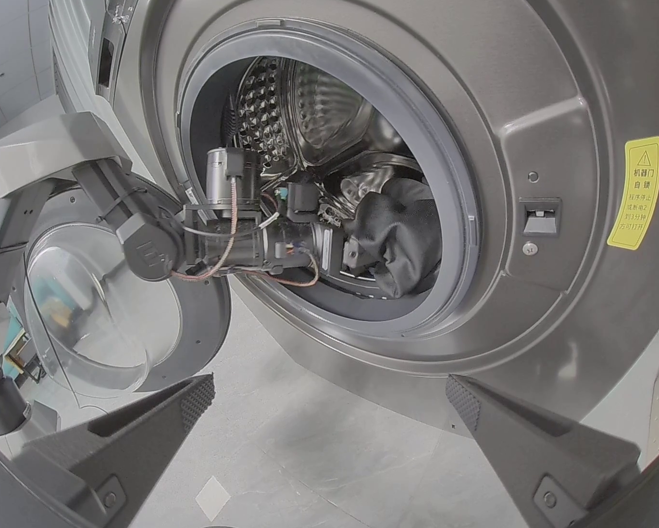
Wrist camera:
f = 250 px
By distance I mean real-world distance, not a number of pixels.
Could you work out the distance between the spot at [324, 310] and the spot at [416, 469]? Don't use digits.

thirty-seven centimetres

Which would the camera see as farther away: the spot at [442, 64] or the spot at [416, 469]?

the spot at [416, 469]

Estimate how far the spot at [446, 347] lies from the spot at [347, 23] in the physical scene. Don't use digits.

twenty-seven centimetres

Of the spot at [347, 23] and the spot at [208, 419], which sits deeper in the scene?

the spot at [208, 419]

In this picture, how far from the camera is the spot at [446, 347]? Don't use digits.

twenty-three centimetres

